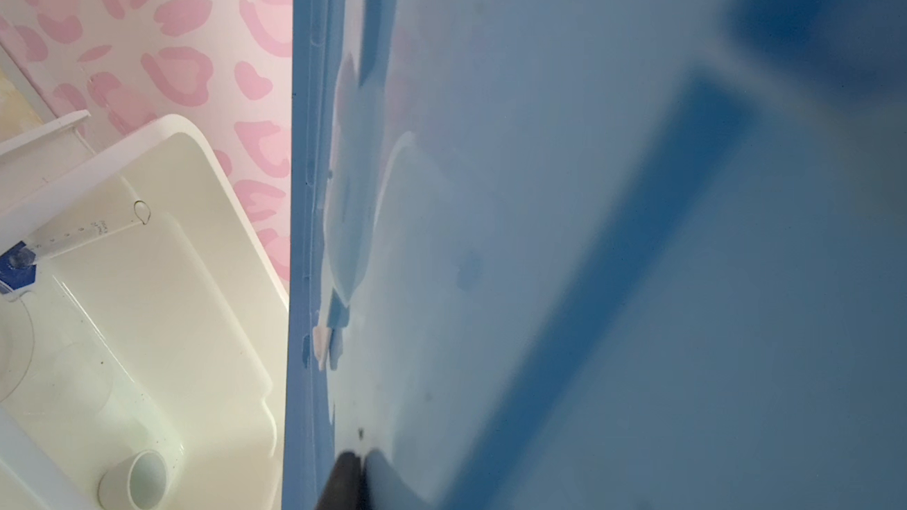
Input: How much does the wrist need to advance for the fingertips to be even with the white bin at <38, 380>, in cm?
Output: That'd be 21.0cm.
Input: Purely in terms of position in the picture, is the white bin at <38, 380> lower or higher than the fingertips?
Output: The white bin at <38, 380> is higher in the picture.
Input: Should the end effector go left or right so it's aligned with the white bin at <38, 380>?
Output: Easy: left.
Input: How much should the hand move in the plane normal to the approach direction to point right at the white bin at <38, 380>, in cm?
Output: The alignment correction needed for the white bin at <38, 380> in the gripper frame is 28.1cm to the left and 18.7cm down.
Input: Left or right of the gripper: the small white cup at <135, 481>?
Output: Easy: left.
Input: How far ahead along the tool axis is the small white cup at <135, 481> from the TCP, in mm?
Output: 190mm from the fingertips.
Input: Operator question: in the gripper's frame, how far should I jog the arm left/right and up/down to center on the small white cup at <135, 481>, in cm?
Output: Move the gripper 21.7cm to the left and 27.3cm down.
